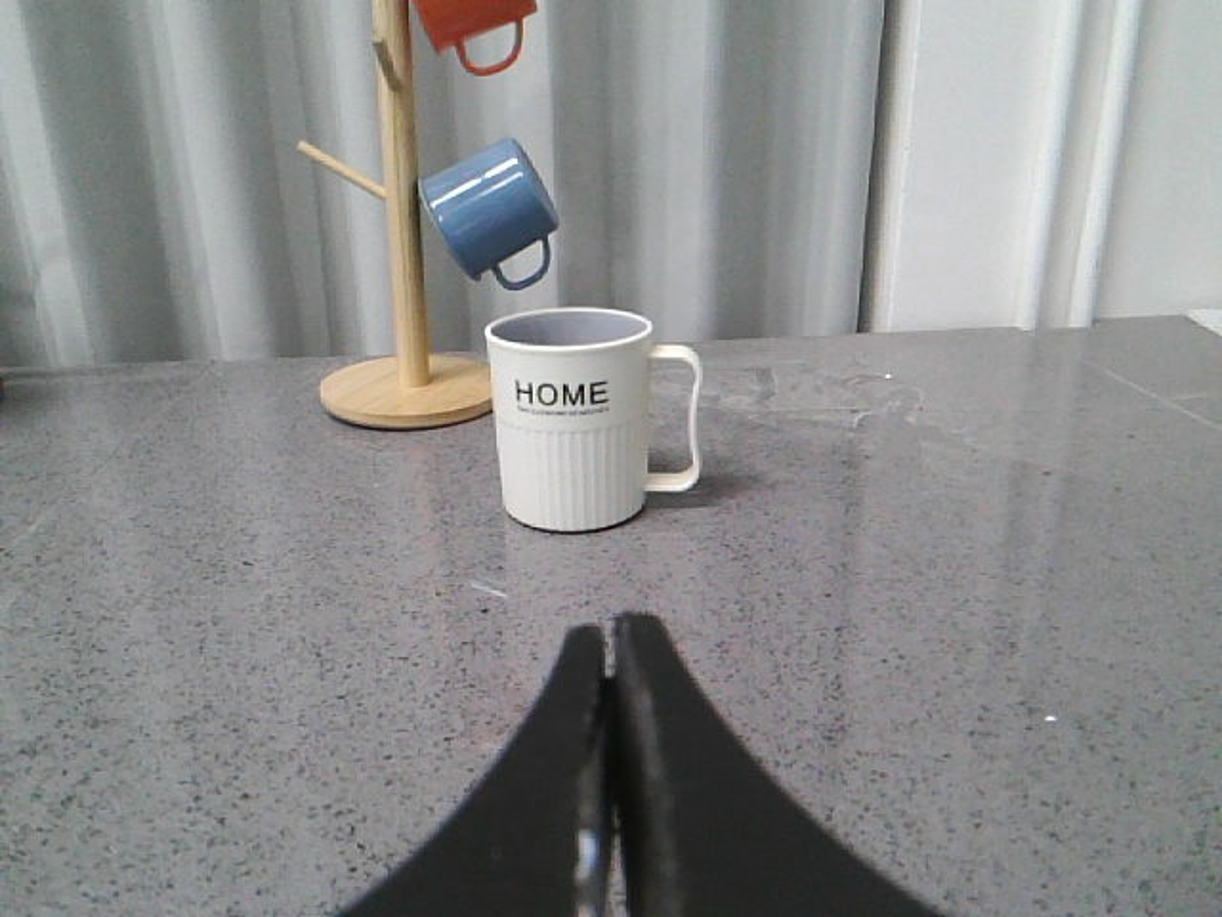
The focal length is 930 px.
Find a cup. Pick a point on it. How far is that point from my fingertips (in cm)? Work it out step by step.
Where the fingertips would meet: at (623, 692), depth ≈ 11.7 cm
Cup: at (569, 367), depth ≈ 40.9 cm
Forward = object depth - fingertip depth = 40.9 - 11.7 = 29.2 cm
Right of the fingertips ≈ -2.2 cm
Down from the fingertips ≈ -6.3 cm
Distance = √(forward² + right² + down²) = √(29.2² + (-2.2)² + (-6.3)²) = 30.0 cm
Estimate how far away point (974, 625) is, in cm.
36.6
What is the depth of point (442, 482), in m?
0.513
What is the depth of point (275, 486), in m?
0.512
